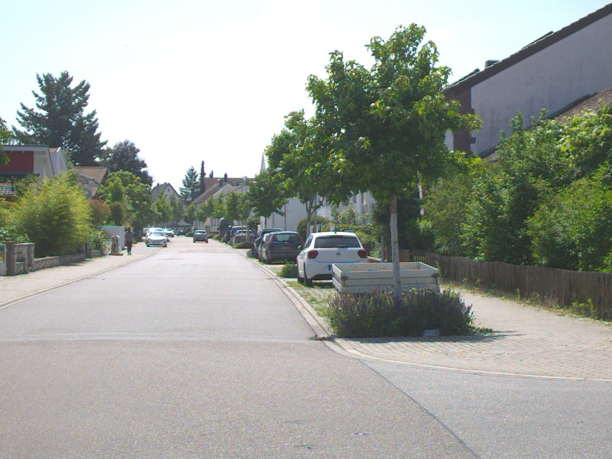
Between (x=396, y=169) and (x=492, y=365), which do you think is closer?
(x=492, y=365)

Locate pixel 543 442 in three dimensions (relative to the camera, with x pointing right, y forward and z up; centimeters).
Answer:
(173, 1048, -154)

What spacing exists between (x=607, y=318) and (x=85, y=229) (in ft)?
134

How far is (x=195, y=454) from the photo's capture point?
9772mm

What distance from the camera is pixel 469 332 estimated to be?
830 inches

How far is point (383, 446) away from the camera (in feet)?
33.7

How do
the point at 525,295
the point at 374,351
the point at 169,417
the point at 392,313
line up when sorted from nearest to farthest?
the point at 169,417, the point at 374,351, the point at 392,313, the point at 525,295

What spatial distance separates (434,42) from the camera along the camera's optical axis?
22.0m

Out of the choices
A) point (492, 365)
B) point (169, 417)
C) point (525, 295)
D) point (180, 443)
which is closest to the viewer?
point (180, 443)

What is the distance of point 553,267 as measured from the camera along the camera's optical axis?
89.8 ft

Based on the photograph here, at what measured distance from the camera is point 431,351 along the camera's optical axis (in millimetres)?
19137

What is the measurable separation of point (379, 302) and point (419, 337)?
302 centimetres

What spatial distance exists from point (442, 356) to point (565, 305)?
8387 mm

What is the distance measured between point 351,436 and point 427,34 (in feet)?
40.6

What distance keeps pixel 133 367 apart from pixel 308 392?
135 inches

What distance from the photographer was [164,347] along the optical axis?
19596 mm

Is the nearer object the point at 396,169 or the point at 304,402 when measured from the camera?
the point at 304,402

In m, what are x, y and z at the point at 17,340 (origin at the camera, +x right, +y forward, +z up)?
(-4.20, 21.06, -1.61)

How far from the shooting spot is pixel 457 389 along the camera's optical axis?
47.2ft

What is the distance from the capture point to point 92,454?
379 inches

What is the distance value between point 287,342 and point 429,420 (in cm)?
978

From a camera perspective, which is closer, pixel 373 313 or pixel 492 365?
pixel 492 365

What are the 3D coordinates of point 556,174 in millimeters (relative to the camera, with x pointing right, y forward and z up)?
(5604, 32245, 1227)
